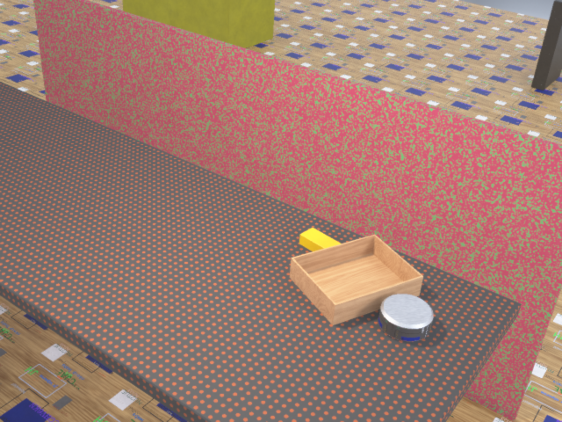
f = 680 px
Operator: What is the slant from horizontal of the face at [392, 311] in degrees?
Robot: 1 degree
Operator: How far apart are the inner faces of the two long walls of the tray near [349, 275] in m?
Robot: 0.14 m
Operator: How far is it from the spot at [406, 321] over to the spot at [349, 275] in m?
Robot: 0.17 m
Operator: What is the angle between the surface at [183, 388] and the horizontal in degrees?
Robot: 0 degrees
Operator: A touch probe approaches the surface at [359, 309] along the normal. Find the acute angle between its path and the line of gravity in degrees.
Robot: 90 degrees
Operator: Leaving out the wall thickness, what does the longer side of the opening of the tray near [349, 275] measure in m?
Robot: 0.17 m
